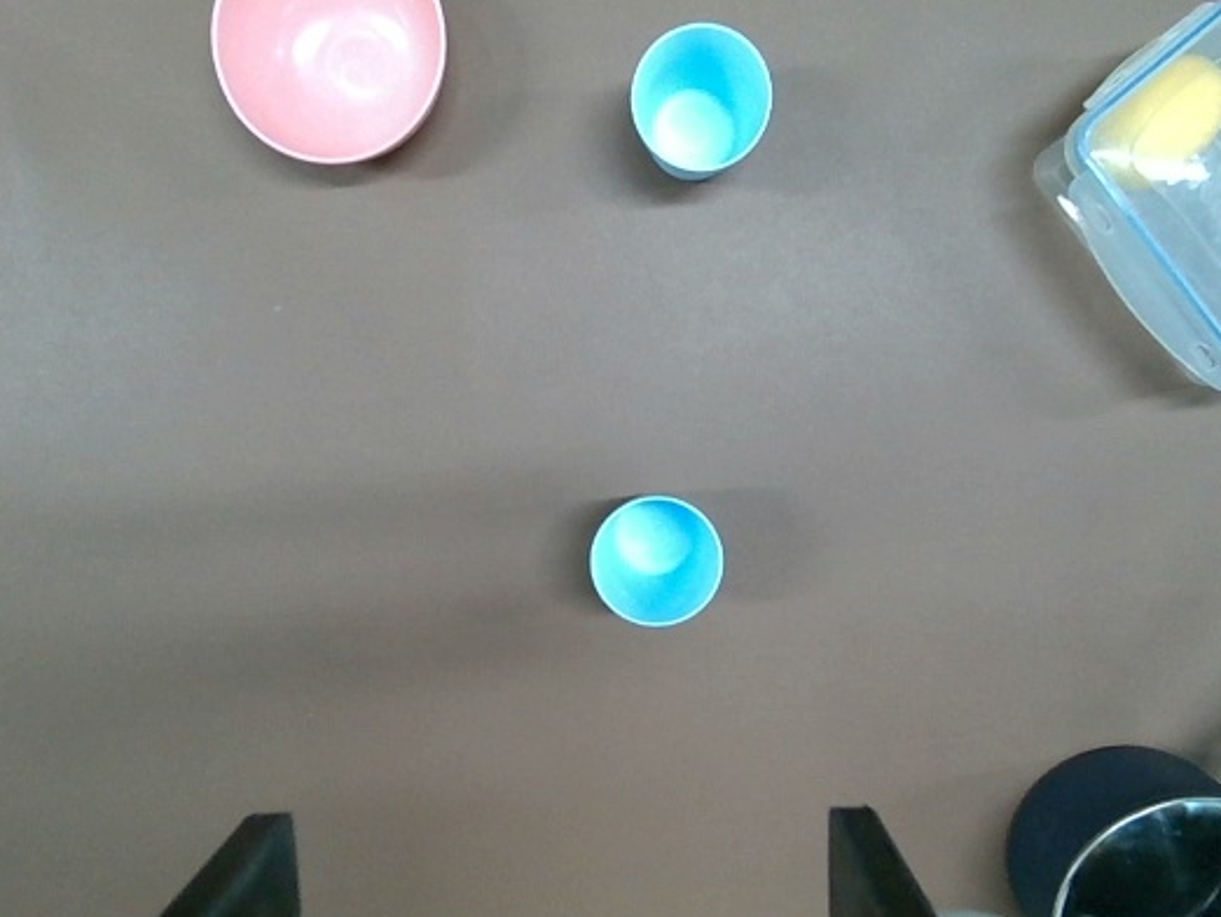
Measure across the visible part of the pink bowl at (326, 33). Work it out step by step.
True span ≈ 13.1 cm
Edges: (214, 45), (445, 45)
Span in the image = 445 - 214 = 231 px
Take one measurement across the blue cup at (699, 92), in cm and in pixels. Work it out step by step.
True span ≈ 8.5 cm
Edges: (669, 32), (734, 161)
Span in the image = sqrt((734 - 669)^2 + (161 - 32)^2) = 144 px
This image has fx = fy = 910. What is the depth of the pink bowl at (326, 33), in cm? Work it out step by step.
Distance = focal length * true span / span in the image = 910 * 13.1 / 231 = 51.6 cm
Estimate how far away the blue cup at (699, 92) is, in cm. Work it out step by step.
Distance = focal length * true span / span in the image = 910 * 8.5 / 144 = 53.7 cm
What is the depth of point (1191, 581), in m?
0.600
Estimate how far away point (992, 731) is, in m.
0.619
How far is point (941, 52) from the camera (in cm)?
55.1
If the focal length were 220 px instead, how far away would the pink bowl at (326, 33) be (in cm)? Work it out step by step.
Distance = focal length * true span / span in the image = 220 * 13.1 / 231 = 12.5 cm
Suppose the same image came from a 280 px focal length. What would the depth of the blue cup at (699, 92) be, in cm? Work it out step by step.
Distance = focal length * true span / span in the image = 280 * 8.5 / 144 = 16.5 cm
